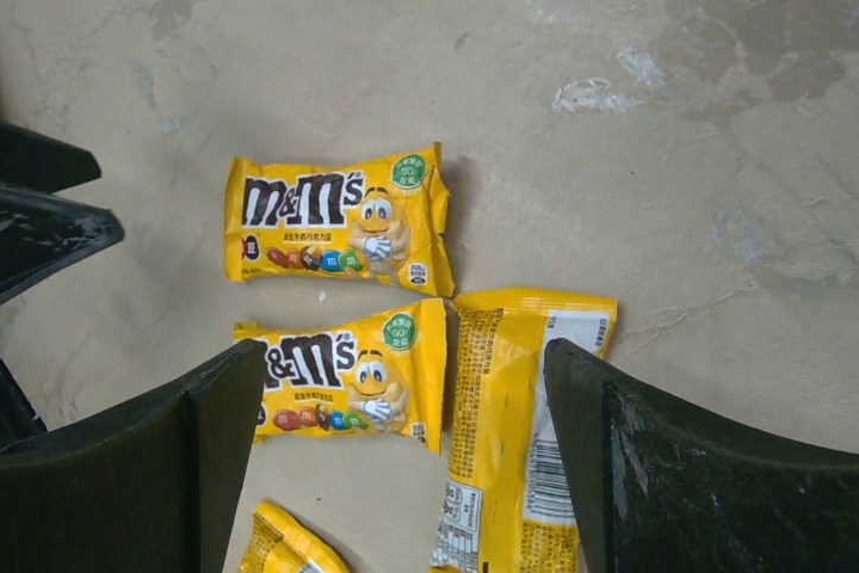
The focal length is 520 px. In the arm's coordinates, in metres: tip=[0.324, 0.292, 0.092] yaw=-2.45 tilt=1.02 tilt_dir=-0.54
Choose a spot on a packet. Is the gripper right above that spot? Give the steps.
Packet: at (356, 375)
Where the gripper would land: (479, 338)
Error right in the image ~ -0.057 m
Error up in the image ~ -0.017 m
Image right, in the arm's axes = (cos(yaw), sin(yaw)) = (cos(-2.45), sin(-2.45)) = (-0.770, -0.638)
Image up, in the arm's axes = (-sin(yaw), cos(yaw)) = (0.638, -0.770)
Move = error right * image right + error up * image up = -0.057 * (-0.770, -0.638) + (-0.017) * (0.638, -0.770) = (0.033, 0.049) m
Target = tip + move = (0.324, 0.292) + (0.033, 0.049) = (0.357, 0.341) m
Distance to move = sqrt(0.033**2 + 0.049**2) = 0.059 m
Lined up (within 0.02 m)? 0.059 >= 0.02, so no
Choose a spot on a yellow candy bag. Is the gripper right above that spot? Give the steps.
Yellow candy bag: at (320, 221)
Where the gripper would land: (479, 338)
Error right in the image ~ -0.074 m
Error up in the image ~ 0.051 m
Image right, in the arm's axes = (cos(yaw), sin(yaw)) = (cos(-2.45), sin(-2.45)) = (-0.770, -0.638)
Image up, in the arm's axes = (-sin(yaw), cos(yaw)) = (0.638, -0.770)
Move = error right * image right + error up * image up = -0.074 * (-0.770, -0.638) + 0.051 * (0.638, -0.770) = (0.090, 0.008) m
Target = tip + move = (0.324, 0.292) + (0.090, 0.008) = (0.414, 0.300) m
Distance to move = sqrt(0.090**2 + 0.008**2) = 0.090 m
Lined up (within 0.02 m)? 0.090 >= 0.02, so no
